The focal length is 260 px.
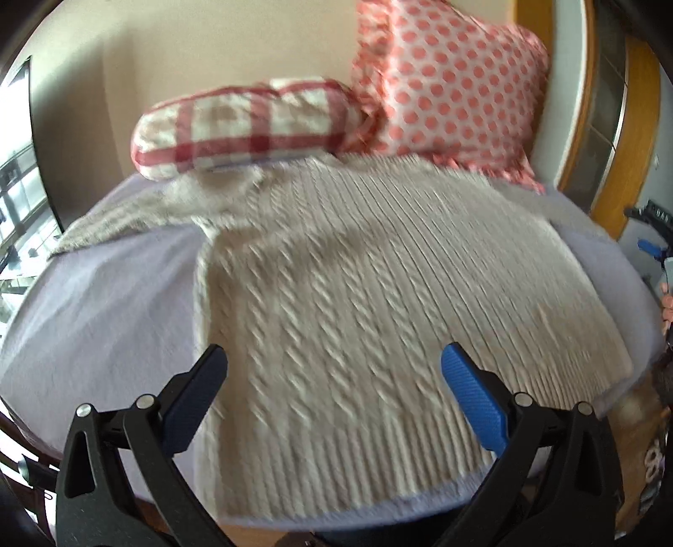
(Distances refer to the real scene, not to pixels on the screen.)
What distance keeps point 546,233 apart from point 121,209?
0.67 meters

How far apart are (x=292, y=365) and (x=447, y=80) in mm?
537

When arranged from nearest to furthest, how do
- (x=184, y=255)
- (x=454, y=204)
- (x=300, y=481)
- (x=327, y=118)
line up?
(x=300, y=481)
(x=184, y=255)
(x=454, y=204)
(x=327, y=118)

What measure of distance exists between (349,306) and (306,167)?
0.951 feet

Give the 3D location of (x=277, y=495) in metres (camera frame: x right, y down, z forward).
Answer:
(-0.029, 0.113, 0.096)

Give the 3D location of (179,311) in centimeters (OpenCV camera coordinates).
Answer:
(-12.6, 2.8, 18.4)

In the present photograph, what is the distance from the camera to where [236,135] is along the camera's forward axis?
14.08 inches

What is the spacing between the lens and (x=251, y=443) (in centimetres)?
11.6

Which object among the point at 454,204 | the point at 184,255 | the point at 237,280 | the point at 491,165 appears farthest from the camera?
the point at 491,165

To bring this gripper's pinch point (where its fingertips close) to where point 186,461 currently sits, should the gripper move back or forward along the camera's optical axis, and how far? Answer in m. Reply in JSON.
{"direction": "back", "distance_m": 0.026}

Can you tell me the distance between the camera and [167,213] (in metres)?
0.28

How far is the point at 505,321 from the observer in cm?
18.6

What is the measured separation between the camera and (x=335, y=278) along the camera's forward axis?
8.44 inches

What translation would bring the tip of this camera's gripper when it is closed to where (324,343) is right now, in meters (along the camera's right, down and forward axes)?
(-0.006, 0.010, 0.040)

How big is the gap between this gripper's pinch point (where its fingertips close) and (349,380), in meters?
0.04

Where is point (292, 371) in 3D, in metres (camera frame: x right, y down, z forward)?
(-0.026, 0.059, 0.153)

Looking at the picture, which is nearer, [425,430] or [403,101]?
[425,430]

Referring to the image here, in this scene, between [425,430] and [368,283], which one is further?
[368,283]

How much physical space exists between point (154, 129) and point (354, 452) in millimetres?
523

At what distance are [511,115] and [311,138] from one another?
46.5 cm

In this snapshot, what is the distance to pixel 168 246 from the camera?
240mm

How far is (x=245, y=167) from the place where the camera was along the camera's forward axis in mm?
381

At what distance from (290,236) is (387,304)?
10.6 centimetres

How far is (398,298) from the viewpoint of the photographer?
0.663ft

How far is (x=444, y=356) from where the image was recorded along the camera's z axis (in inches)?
4.31

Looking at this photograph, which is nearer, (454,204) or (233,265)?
(233,265)

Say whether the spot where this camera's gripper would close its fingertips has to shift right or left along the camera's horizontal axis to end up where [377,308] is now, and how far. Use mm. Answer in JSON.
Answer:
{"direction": "right", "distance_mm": 33}
